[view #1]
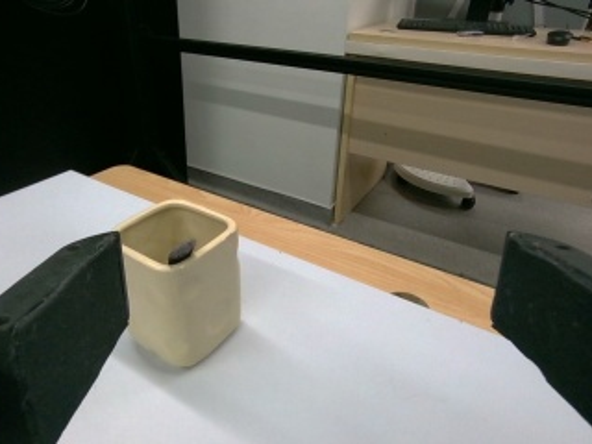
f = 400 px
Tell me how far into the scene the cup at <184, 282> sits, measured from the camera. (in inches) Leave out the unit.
10.6
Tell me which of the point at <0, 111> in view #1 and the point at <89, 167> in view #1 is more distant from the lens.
point at <89, 167> in view #1
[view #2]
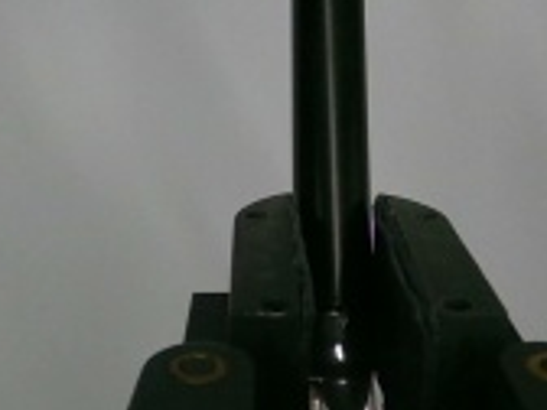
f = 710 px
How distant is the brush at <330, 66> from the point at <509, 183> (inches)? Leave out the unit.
5.4
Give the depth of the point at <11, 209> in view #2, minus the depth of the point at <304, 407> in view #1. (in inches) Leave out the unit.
-3.8
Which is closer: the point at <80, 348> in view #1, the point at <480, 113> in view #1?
point at <80, 348> in view #1
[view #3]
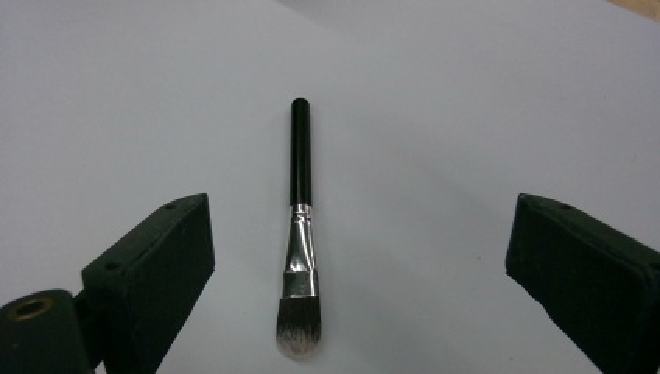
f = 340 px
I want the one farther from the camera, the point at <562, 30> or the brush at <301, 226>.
point at <562, 30>
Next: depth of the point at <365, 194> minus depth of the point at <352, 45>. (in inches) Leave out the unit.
-2.3
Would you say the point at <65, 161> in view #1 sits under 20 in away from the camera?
no
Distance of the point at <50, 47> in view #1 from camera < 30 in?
no
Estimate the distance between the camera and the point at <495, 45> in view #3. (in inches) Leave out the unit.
10.3
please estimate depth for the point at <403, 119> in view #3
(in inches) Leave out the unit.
8.5
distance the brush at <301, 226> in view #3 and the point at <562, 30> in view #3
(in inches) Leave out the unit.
11.0
